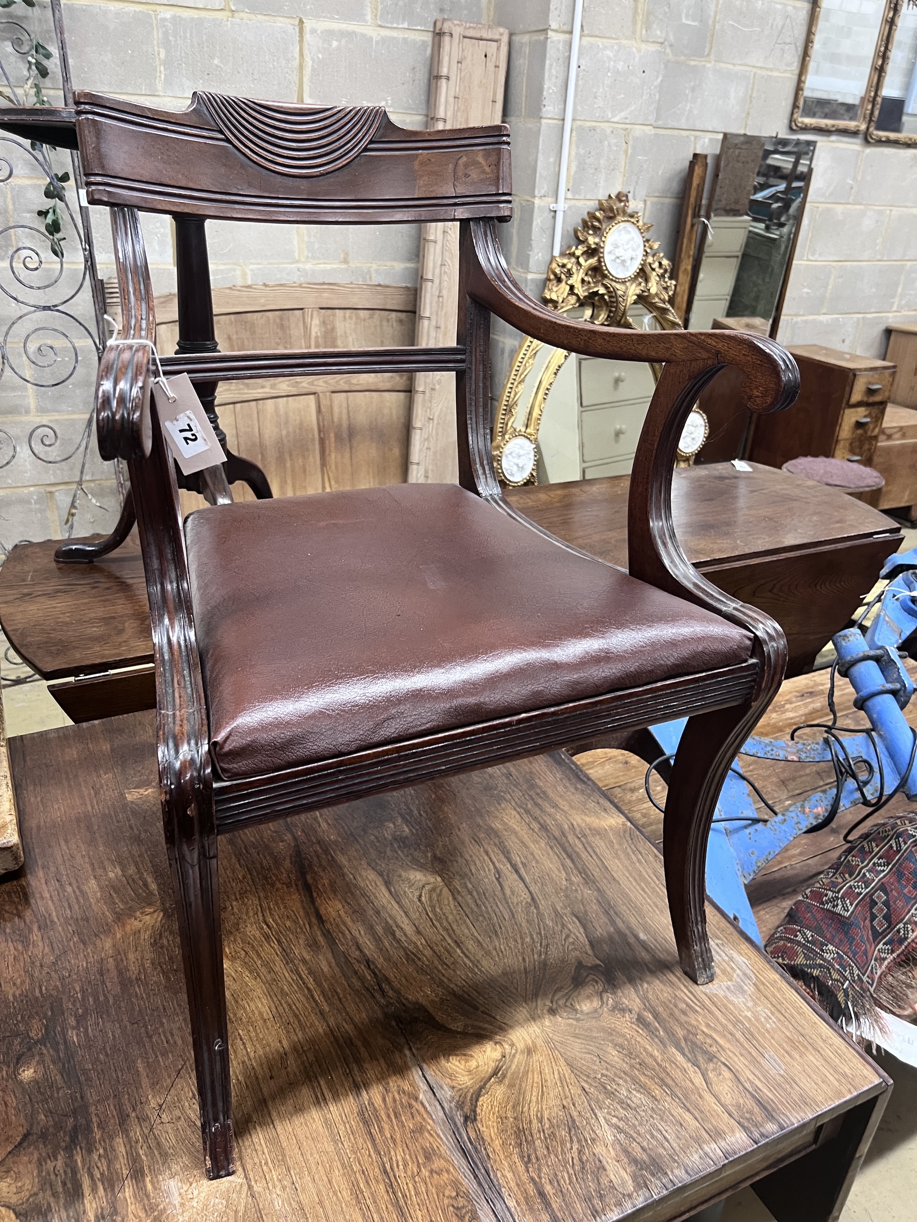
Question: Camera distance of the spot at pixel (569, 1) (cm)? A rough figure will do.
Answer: About 214 centimetres.

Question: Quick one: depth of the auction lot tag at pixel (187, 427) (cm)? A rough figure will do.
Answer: About 99 centimetres.

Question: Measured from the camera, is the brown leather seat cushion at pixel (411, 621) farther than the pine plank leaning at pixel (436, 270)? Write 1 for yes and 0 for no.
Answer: 0

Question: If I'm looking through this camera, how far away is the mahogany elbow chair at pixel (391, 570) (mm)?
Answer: About 967 millimetres.

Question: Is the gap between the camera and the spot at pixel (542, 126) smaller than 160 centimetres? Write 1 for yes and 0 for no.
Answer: 0

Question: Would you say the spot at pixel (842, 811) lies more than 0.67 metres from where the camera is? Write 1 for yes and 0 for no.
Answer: 1

